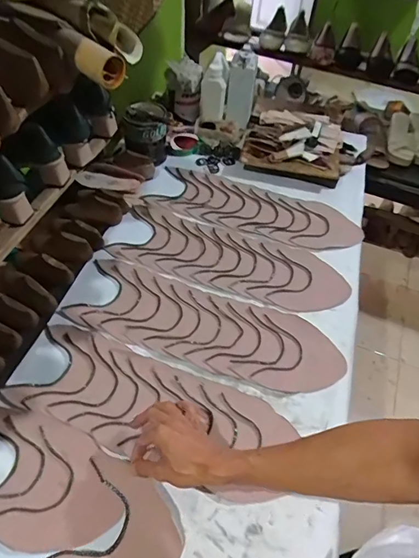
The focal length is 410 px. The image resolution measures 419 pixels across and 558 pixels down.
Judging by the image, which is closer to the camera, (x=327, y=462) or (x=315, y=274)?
(x=327, y=462)

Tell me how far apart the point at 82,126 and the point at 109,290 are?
341 millimetres

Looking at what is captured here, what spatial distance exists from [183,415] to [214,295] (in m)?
0.297

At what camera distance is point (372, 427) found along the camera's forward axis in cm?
39.9

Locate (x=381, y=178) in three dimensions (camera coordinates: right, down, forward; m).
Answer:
(0.573, -0.335, 1.350)

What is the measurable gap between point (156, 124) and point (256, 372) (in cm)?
65.1

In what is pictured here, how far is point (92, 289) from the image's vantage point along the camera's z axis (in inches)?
32.57

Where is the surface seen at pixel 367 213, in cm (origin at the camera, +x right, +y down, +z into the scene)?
(61.2, -25.4, 157.1)

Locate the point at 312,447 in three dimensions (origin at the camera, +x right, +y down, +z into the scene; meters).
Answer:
(0.110, 0.180, 0.434)

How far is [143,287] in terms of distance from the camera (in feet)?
2.749

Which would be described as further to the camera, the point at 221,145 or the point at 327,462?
the point at 221,145

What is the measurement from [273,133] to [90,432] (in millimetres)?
845

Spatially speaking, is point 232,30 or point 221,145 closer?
point 221,145

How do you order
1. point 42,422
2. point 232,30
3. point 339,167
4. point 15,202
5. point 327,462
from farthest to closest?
point 232,30, point 339,167, point 15,202, point 42,422, point 327,462

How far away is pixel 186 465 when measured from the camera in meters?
0.514

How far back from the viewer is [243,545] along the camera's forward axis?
0.578m

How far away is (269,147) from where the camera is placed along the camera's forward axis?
107.7cm

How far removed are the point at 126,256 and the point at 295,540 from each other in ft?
1.993

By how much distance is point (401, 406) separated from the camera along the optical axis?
5.116ft

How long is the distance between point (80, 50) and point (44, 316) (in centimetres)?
47.0

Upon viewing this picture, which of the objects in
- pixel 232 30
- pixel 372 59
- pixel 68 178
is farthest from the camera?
pixel 232 30

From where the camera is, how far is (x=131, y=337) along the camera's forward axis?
76.6cm

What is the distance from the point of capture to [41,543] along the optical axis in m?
0.566
